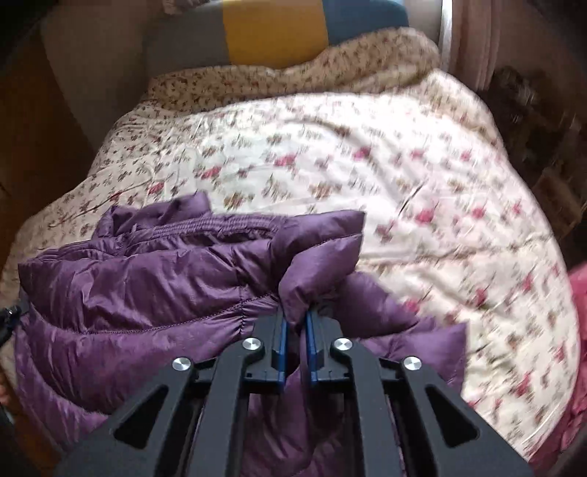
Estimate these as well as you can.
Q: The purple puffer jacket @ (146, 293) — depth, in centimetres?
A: I'd estimate 12.9 cm.
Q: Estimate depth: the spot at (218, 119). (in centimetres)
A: Looks like 46.3 cm.
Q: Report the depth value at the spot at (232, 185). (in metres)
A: 0.266 m from the camera.
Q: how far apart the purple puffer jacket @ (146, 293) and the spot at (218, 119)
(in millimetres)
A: About 483 mm apart.
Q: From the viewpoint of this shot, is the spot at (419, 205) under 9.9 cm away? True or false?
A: false
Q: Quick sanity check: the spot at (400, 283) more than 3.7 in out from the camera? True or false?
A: true
